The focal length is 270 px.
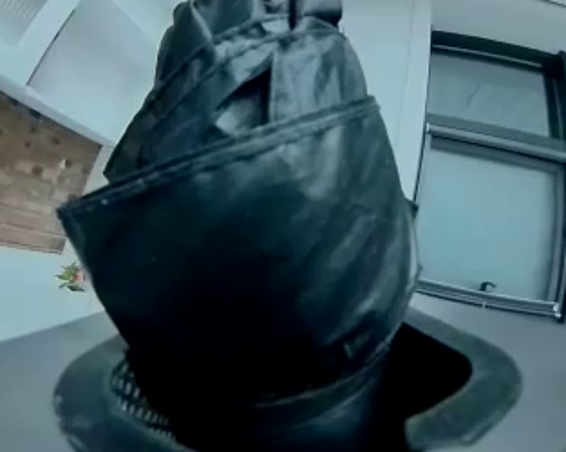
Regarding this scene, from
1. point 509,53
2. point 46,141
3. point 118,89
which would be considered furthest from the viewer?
point 509,53

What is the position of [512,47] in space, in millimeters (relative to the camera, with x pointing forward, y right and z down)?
(1127, 1444, -1001)

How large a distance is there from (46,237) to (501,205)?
1.970 meters

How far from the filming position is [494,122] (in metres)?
1.266

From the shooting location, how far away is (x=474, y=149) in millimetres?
1206

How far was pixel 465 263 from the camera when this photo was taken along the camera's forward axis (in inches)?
46.75

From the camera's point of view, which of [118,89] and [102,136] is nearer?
[102,136]

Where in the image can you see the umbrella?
(252, 228)

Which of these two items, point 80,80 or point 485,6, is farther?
point 485,6

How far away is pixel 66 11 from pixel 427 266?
1590mm

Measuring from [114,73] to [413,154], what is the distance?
1.168 meters

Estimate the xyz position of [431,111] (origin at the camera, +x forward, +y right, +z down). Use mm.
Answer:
(1389, 890, -643)

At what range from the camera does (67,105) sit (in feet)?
2.216

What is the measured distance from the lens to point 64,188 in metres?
0.846

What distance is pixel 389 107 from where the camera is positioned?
1.036 metres

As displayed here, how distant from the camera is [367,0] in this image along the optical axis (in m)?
1.115

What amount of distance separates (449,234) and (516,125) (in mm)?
816

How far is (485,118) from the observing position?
1283 millimetres
